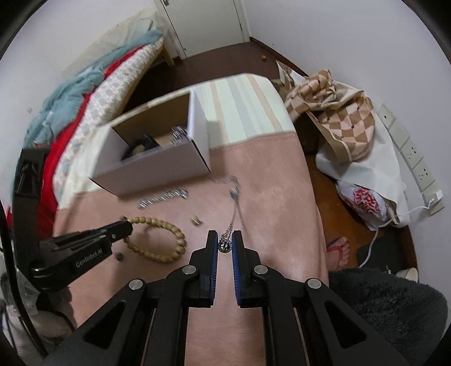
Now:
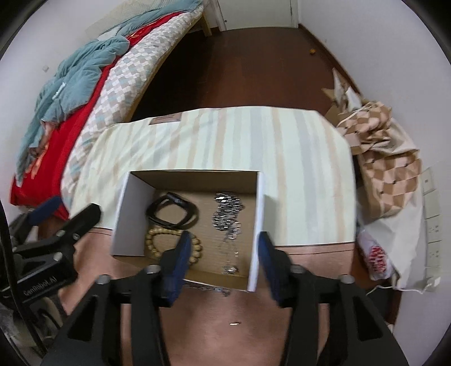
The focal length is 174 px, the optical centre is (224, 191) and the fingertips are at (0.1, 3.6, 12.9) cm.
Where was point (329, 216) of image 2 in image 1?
[261, 118]
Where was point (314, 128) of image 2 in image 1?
[241, 80]
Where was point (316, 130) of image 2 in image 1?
[241, 80]
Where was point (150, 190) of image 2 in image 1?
[125, 145]
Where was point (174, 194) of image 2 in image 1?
[141, 135]
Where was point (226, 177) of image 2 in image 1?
[172, 109]
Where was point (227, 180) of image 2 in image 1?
[174, 111]
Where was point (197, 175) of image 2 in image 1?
[153, 114]
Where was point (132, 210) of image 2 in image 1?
[112, 156]
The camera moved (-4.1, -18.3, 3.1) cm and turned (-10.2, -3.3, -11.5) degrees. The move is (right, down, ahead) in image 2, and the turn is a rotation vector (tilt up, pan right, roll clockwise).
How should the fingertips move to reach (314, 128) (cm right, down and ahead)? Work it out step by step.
Same point in image 1: (241, 80)
Lens distortion: too large to triangulate
Estimated depth ≈ 24.3 cm
Right of the camera ≈ 14.7 cm
Down from the camera ≈ -10.2 cm
From the fingertips = (right, down, depth) − fingertips = (14.7, -10.2, 24.3) − (0.1, 3.6, 12.9) = (14.6, -13.8, 11.4) cm
Would closing now pinch that exact spot? no
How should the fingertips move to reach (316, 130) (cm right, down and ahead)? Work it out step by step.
Same point in image 1: (241, 80)
Lens distortion: too large to triangulate
Estimated depth ≈ 24.2 cm
Right of the camera ≈ 14.8 cm
Down from the camera ≈ -9.8 cm
From the fingertips = (right, down, depth) − fingertips = (14.8, -9.8, 24.2) − (0.1, 3.6, 12.9) = (14.7, -13.4, 11.3) cm
Would closing now pinch that exact spot? no
